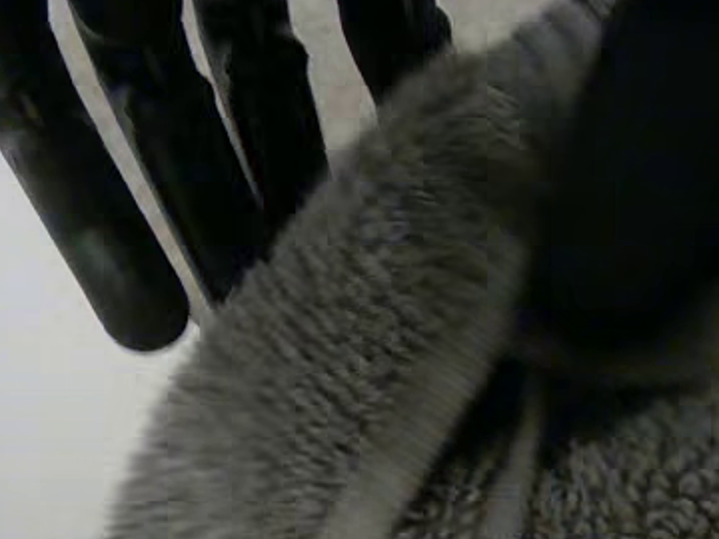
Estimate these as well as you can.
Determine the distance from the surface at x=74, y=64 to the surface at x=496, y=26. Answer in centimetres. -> 25.8 cm
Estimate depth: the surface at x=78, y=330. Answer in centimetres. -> 47.4 cm
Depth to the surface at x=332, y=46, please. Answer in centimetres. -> 49.6 cm
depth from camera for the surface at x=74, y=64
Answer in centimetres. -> 49.5 cm
